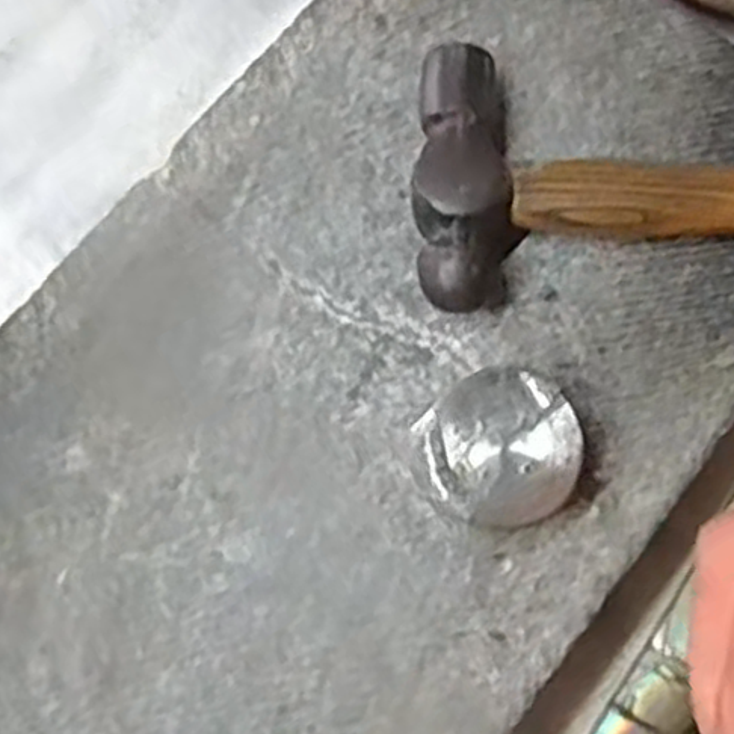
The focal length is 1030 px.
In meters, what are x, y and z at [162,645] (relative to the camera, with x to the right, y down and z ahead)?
(-0.044, 0.061, 0.241)

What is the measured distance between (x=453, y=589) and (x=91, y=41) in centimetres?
21.4

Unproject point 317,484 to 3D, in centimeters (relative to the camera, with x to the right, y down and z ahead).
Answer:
(-1.0, 2.7, 24.5)

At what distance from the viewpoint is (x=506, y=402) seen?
0.734ft

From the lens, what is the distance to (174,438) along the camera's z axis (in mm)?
249

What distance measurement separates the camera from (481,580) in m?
0.238

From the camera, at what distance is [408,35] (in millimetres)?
266

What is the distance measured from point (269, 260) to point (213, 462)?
0.050 metres

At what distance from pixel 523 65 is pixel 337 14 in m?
0.051

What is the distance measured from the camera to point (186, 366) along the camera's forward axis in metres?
0.253

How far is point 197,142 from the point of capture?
263 mm

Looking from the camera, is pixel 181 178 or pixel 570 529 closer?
pixel 570 529

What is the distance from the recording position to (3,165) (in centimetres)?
32.9

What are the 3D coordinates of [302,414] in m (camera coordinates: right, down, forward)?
(-0.014, 0.011, 0.248)

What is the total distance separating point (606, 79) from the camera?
25.8 centimetres

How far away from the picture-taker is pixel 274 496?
0.802ft

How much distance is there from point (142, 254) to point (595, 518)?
0.126m

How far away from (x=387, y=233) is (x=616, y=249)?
5.7 centimetres
